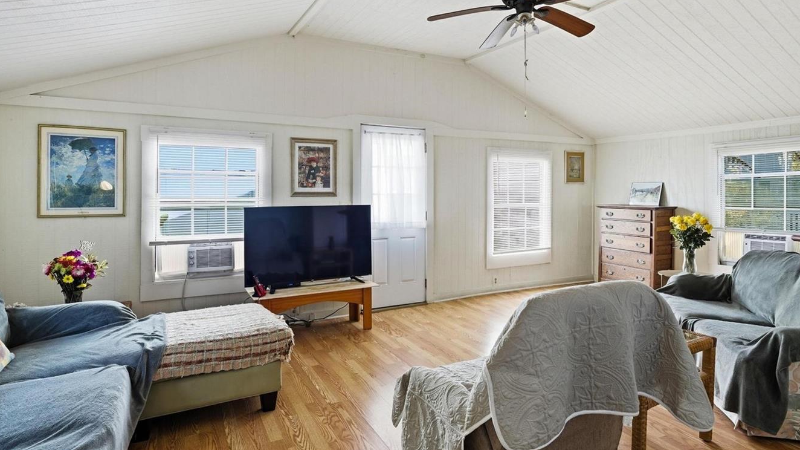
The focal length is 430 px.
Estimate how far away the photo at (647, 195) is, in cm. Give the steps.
Endpoints: (629, 194), (662, 194)
True span ≈ 42.3 cm
Span in pixels = 662 - 629 = 33 px
Distance from the camera = focal length * true span / span in pixels = 430 * 42.3 / 33 = 551.2 cm
